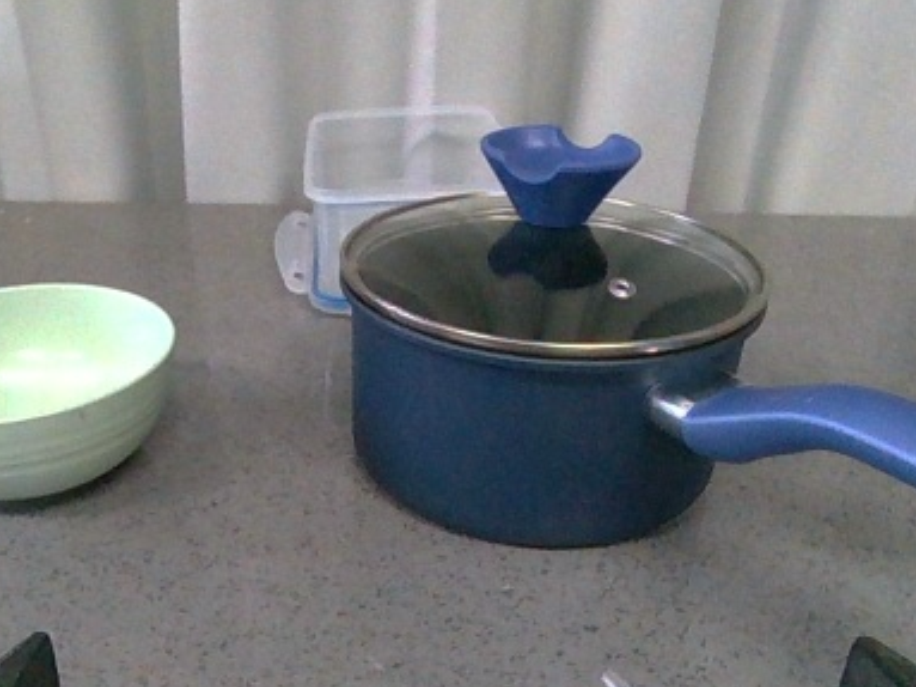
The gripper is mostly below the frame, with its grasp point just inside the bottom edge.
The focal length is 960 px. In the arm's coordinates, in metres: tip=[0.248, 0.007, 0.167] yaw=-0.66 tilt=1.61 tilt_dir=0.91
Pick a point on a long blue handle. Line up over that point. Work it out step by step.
Long blue handle: pixel (890, 463)
Going straight down, the gripper lands: below the picture
Gap right in the picture ≈ 0.137 m
Gap up in the picture ≈ 0.149 m
Picture right, in the arm's axes = (cos(yaw), sin(yaw)) = (cos(-0.66), sin(-0.66)) = (0.790, -0.613)
Picture up, in the arm's axes = (-sin(yaw), cos(yaw)) = (0.613, 0.790)
Move = gap right * picture right + gap up * picture up = 0.137 * (0.790, -0.613) + 0.149 * (0.613, 0.790) = (0.200, 0.034) m
Target = tip + move = (0.248, 0.007) + (0.200, 0.034) = (0.448, 0.041) m
Length of the move = sqrt(0.200^2 + 0.034^2) = 0.203 m
Already lined up (within 0.02 m)? 0.203 >= 0.02, so no
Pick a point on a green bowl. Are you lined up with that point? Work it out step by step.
Green bowl: pixel (10, 391)
Going straight down, the gripper lands: below the picture
Gap right in the picture ≈ -0.174 m
Gap up in the picture ≈ 0.330 m
Picture right, in the arm's axes = (cos(yaw), sin(yaw)) = (cos(-0.66), sin(-0.66)) = (0.790, -0.613)
Picture up, in the arm's axes = (-sin(yaw), cos(yaw)) = (0.613, 0.790)
Move = gap right * picture right + gap up * picture up = -0.174 * (0.790, -0.613) + 0.330 * (0.613, 0.790) = (0.065, 0.367) m
Target = tip + move = (0.248, 0.007) + (0.065, 0.367) = (0.313, 0.374) m
Length of the move = sqrt(0.065^2 + 0.367^2) = 0.373 m
Lined up (within 0.02 m)? 0.373 >= 0.02, so no
